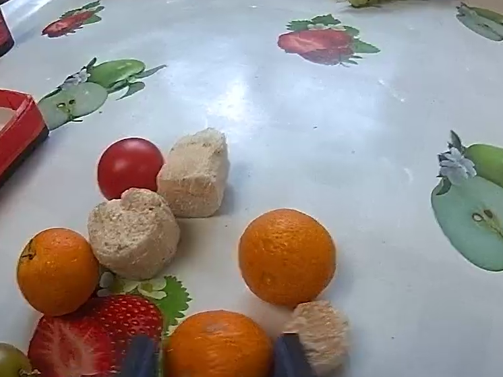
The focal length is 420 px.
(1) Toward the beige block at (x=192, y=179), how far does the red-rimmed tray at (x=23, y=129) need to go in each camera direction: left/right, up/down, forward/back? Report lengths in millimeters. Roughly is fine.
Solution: right: 104, down: 41 and back: 56
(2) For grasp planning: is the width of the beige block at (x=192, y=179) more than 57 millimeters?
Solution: Nope
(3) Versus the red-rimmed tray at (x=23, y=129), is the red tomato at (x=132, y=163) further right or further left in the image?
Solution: right
